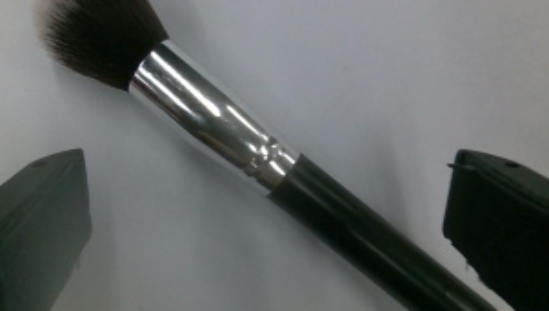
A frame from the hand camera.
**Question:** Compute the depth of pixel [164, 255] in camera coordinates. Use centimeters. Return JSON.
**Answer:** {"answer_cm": 12.6}

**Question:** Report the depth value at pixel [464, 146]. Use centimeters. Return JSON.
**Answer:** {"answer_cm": 12.9}

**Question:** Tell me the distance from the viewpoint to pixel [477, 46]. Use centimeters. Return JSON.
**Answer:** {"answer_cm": 12.7}

